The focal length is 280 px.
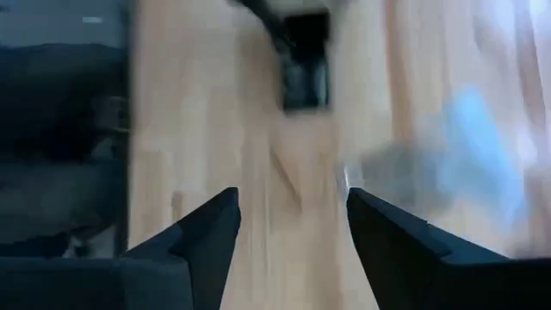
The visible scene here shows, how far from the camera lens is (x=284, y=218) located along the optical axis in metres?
0.40

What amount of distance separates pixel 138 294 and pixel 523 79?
22.19 inches

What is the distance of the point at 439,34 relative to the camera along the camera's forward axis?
0.43 m

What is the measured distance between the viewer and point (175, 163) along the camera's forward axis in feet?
1.35

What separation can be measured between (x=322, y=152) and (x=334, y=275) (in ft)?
0.57

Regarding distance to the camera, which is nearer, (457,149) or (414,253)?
(414,253)

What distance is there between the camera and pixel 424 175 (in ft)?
1.33

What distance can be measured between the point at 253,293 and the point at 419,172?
29.4 cm

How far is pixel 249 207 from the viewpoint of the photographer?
40.4cm

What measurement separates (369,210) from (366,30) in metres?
0.42

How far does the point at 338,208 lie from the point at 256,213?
0.12 meters

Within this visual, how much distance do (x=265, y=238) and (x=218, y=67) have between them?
10.37 inches

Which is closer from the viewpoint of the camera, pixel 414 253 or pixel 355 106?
pixel 414 253

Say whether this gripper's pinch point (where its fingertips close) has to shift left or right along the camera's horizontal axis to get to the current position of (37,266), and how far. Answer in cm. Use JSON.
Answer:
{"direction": "left", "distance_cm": 4.1}

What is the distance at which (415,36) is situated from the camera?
428 mm

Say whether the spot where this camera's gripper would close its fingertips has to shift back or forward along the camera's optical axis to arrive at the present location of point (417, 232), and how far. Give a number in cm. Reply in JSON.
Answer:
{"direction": "back", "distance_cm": 3.9}

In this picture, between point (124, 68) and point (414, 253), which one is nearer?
point (414, 253)

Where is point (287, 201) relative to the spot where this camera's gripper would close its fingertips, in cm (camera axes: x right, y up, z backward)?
(0.9, -4.9, -29.5)

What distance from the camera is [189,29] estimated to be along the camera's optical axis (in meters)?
0.43

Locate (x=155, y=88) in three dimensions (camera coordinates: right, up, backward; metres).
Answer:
(-0.179, 0.101, -0.424)

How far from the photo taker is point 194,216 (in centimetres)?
7.9

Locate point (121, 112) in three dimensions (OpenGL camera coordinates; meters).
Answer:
(-0.221, 0.062, -0.407)

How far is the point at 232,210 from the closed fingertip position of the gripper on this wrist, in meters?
0.03

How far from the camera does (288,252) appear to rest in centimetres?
39.7

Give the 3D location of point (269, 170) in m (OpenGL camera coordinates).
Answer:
(-0.005, -0.023, -0.409)
